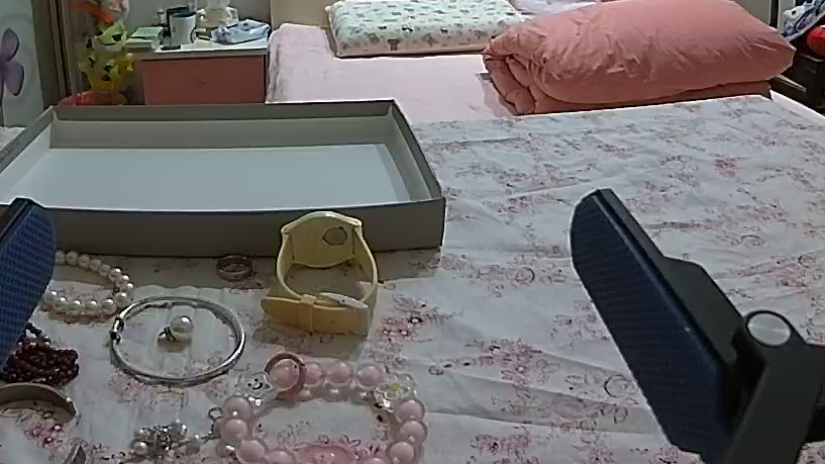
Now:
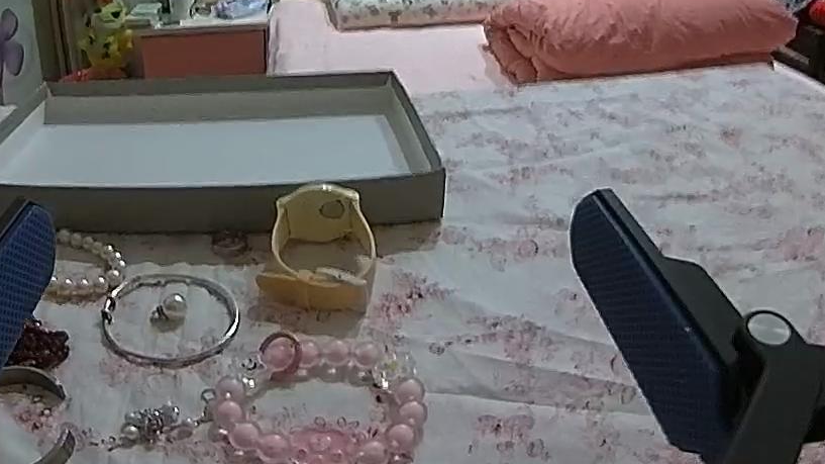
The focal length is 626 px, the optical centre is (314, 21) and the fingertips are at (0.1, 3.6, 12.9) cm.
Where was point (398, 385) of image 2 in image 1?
[399, 405]
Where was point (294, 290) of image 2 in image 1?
[298, 314]
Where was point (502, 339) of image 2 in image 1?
[499, 362]
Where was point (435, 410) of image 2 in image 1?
[435, 429]
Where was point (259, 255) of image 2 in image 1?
[263, 279]
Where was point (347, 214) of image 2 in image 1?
[350, 241]
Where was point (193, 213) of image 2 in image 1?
[199, 238]
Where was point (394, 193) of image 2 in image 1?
[395, 221]
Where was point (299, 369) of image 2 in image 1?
[303, 389]
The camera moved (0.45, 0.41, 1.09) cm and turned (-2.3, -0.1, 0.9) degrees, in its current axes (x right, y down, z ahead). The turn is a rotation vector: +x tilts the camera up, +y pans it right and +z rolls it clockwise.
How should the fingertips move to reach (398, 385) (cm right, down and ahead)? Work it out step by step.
Same point in image 1: (399, 405)
Lens distortion: too large to triangulate
Estimated depth ≈ 22.4 cm
Right of the camera ≈ 3.4 cm
Down from the camera ≈ 15.0 cm
Offset = (right, down, depth) − fingertips = (3.4, 15.0, 22.4) − (0.1, 3.6, 12.9) = (3.3, 11.4, 9.5) cm
Between the fingers? no
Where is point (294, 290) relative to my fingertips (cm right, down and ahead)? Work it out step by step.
Same point in image 1: (298, 314)
Lens distortion: large, but it has little effect on this depth
Without the rotation = (298, 314) rotated by (2.3, 0.1, -0.9) degrees = (304, 284)
Parallax in x = 304 − 294 = 10 px
Pixels from centre = 304 − 314 = -10 px
Depth = (focal length × move right − pixels from centre × move ahead) / parallax = (626 × 0.45 − (-10) × 1.09) / 10 = (281.7 − (-10.9)) / 10 = 292.6 / 10 = 29.3 cm
Right of the camera ≈ -1.0 cm
Down from the camera ≈ 13.5 cm
Offset = (right, down, depth) − fingertips = (-1.0, 13.5, 29.3) − (0.1, 3.6, 12.9) = (-1.1, 9.9, 16.4) cm
Between the fingers? no
